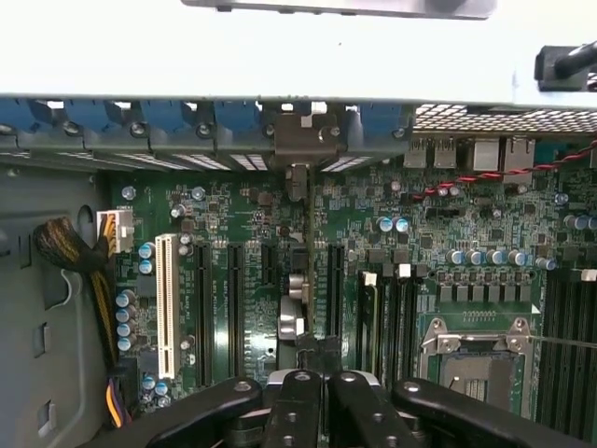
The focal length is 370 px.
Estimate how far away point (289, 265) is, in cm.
22.8
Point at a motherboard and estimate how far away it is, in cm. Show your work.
Location: (427, 287)
Endpoints: (117, 287), (550, 290)
Size in the image = √((550 - 117)² + (290 - 287)²) = 433 px
True size ≈ 27.7 cm
Distance = focal length · true size / size in the image = 370 · 27.7 / 433 = 23.7 cm
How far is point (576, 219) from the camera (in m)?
0.228
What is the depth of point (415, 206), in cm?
22.9
